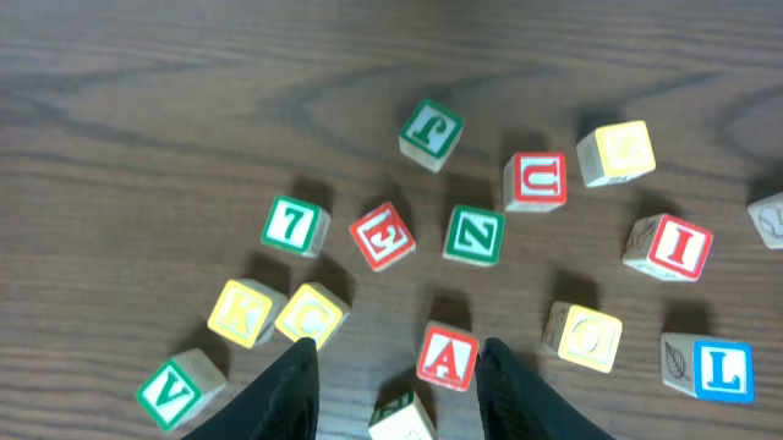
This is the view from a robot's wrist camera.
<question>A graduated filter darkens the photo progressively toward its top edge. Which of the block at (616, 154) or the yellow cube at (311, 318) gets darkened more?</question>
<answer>The block.</answer>
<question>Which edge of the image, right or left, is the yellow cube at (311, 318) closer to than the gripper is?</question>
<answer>Left.</answer>
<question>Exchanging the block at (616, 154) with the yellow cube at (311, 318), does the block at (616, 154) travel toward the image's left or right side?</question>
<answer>Left.</answer>
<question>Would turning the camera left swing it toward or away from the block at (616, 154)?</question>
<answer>Away from.</answer>
